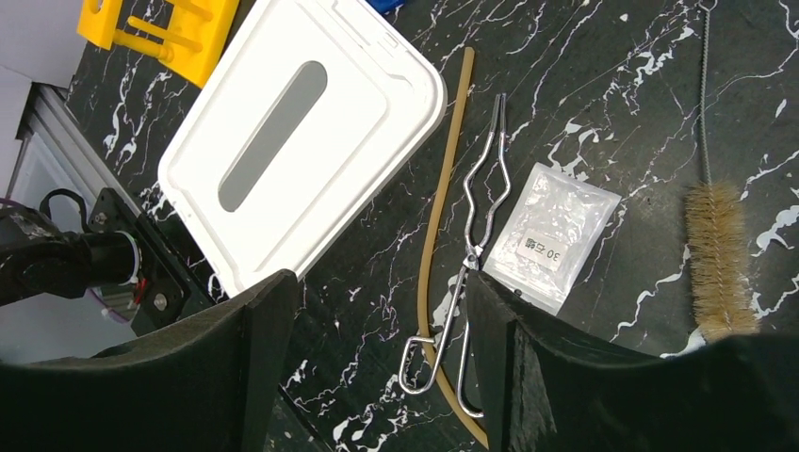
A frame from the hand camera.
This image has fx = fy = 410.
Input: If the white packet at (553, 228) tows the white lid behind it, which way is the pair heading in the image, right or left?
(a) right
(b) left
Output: a
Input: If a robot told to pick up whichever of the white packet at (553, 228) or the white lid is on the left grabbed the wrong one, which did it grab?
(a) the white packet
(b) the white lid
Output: a
